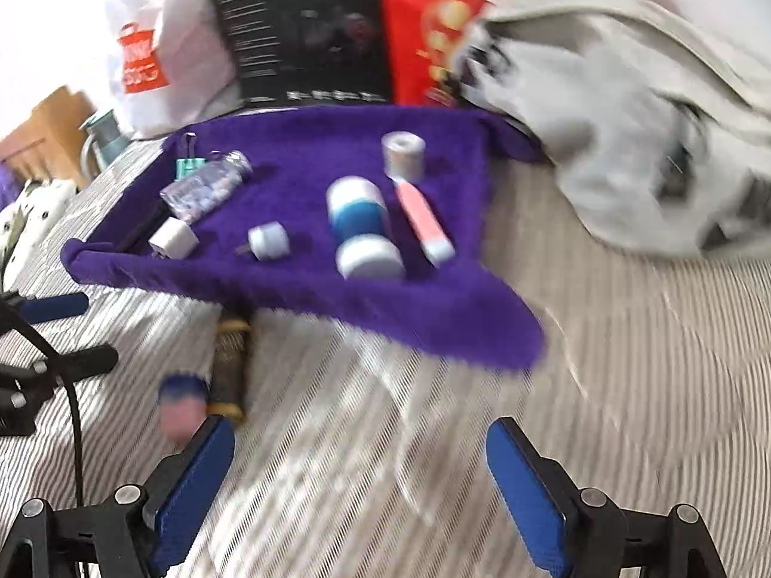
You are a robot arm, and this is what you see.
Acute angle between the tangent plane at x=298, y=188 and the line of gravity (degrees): 89
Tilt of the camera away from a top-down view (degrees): 38
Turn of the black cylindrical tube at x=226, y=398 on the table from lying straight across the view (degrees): 85
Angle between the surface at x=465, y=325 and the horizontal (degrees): 64
